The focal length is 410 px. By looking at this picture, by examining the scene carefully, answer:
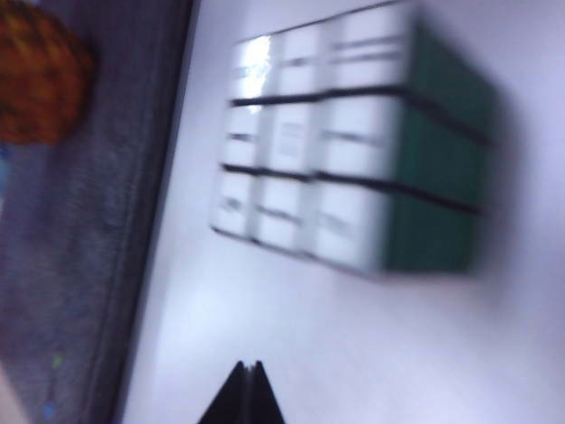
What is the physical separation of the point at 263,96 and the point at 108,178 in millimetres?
193

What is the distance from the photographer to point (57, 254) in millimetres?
322

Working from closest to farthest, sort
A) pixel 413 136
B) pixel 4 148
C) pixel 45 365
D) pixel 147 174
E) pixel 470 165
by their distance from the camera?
pixel 413 136 < pixel 470 165 < pixel 147 174 < pixel 45 365 < pixel 4 148

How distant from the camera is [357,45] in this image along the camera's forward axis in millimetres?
95

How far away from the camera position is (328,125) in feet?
0.321

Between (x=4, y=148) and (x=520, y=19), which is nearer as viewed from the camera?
(x=520, y=19)

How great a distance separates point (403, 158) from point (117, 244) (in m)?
0.212

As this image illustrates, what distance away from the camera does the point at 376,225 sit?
0.087 m

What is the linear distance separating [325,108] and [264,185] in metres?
0.026

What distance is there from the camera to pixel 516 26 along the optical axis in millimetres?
124

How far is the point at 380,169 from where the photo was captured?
3.42 inches

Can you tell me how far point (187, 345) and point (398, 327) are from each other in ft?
0.427

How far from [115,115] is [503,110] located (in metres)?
0.236

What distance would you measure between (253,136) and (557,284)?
92mm

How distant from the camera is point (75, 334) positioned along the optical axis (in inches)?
10.93

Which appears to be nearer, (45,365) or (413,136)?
(413,136)

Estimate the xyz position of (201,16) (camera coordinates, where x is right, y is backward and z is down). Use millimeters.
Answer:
(-50, -252, -120)

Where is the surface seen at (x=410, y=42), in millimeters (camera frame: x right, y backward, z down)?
(27, -86, -36)

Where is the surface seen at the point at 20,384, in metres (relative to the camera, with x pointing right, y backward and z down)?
(-0.213, -0.335, 0.140)

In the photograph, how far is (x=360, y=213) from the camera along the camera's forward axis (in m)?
0.088

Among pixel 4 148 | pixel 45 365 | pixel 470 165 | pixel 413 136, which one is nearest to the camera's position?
pixel 413 136

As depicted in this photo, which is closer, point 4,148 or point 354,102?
point 354,102

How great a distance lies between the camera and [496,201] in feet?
0.404
